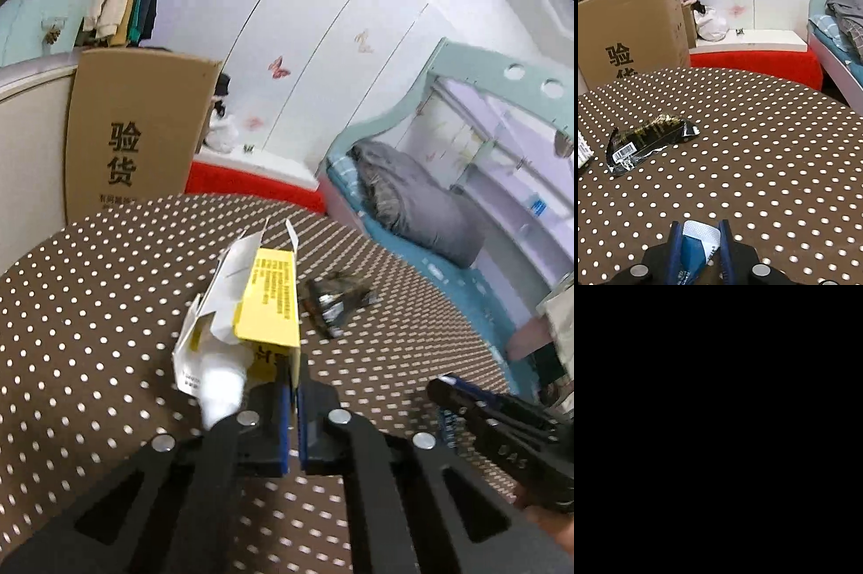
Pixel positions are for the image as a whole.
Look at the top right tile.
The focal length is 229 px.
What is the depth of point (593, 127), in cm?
24.0
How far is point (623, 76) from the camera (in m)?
0.908
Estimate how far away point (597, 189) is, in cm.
18.1
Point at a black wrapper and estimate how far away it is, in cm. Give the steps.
Pixel: (647, 144)
Endpoints: (606, 158), (682, 118)
Size in the image = sqrt((682 - 606)**2 + (158 - 118)**2) = 86 px
Physical size ~ 7.6 cm
Distance = focal length * physical size / size in the image = 229 * 7.6 / 86 = 20.2 cm
